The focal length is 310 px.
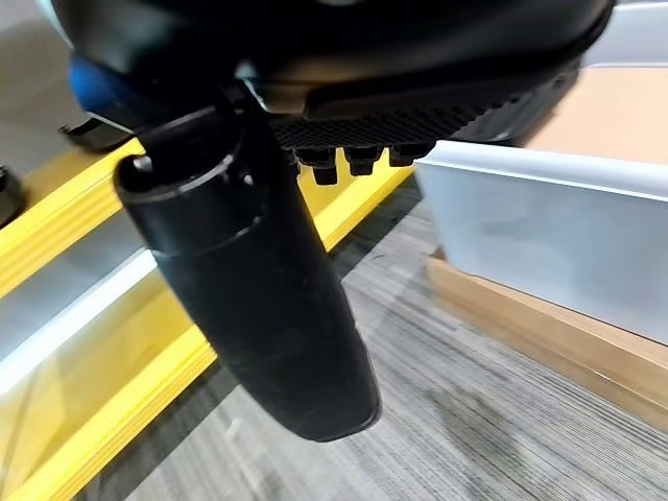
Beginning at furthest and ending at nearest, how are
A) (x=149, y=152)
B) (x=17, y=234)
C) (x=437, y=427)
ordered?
(x=437, y=427) → (x=17, y=234) → (x=149, y=152)

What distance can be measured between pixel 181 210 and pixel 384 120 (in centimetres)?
4.5

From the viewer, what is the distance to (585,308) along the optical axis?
1.308 ft

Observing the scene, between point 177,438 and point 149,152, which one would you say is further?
point 177,438

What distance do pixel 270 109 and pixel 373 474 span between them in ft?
2.236

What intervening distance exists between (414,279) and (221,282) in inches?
31.82

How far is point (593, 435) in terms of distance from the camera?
0.507 meters

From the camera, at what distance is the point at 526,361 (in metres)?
0.617

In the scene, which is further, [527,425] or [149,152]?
[527,425]

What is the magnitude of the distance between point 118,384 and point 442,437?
69.0 centimetres

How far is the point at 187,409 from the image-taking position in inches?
32.02

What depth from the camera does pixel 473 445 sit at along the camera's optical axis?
0.559m

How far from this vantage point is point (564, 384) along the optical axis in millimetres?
571

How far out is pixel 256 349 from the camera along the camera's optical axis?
7.7 centimetres

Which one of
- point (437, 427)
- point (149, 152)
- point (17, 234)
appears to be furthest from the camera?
point (437, 427)

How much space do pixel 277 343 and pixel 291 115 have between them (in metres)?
0.052

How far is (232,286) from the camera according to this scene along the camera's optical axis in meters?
0.069

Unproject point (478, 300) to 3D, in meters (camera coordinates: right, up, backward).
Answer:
(0.251, -0.068, -0.541)

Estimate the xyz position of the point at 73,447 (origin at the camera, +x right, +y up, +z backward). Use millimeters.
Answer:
(-523, -377, -628)

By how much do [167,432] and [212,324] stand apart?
914 millimetres

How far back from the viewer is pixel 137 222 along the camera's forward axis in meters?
0.061

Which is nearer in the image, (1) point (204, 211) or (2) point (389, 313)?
(1) point (204, 211)

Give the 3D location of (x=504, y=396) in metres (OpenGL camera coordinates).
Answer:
(0.323, -0.255, -0.590)
